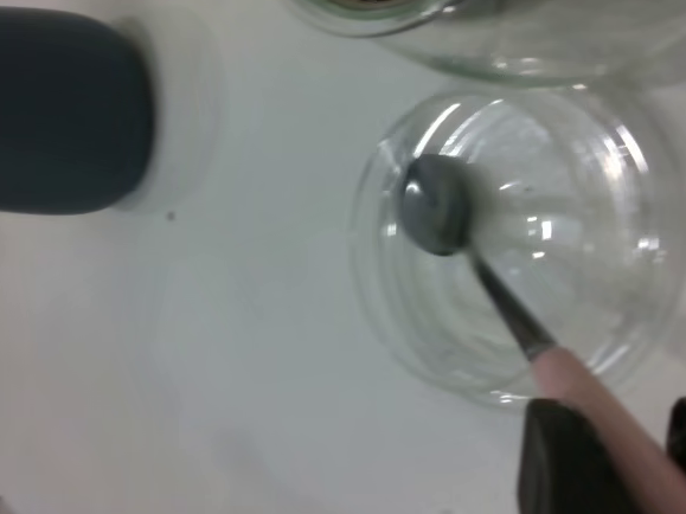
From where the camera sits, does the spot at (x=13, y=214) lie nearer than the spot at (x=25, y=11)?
no

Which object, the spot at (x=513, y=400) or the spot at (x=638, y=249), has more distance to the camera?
the spot at (x=513, y=400)

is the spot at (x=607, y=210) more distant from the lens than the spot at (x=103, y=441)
no

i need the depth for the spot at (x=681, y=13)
about 0.157 m

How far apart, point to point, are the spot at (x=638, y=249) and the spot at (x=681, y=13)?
about 0.052 m

